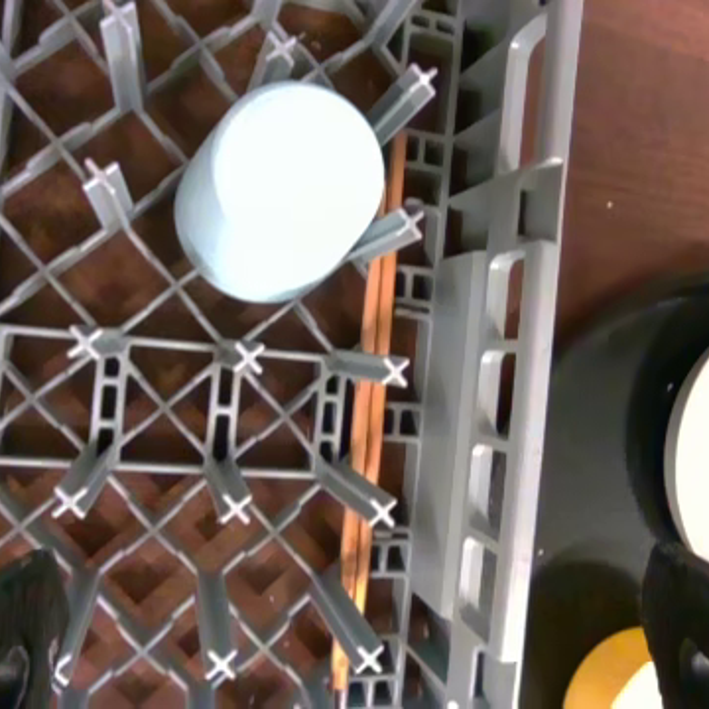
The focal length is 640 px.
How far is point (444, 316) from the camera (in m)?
0.307
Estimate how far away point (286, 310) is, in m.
0.297
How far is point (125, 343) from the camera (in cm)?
27.9
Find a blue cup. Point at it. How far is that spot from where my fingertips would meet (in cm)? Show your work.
Where the fingertips would meet: pixel (351, 581), depth ≈ 9.5 cm
Blue cup: pixel (280, 188), depth ≈ 20.3 cm
Ahead = object depth - fingertip depth = 20.3 - 9.5 = 10.8 cm
Right of the fingertips ≈ -2.4 cm
Down from the fingertips ≈ -8.7 cm
Total distance = √(ahead² + right² + down²) = √(10.8² + (-2.4)² + (-8.7)²) = 14.1 cm
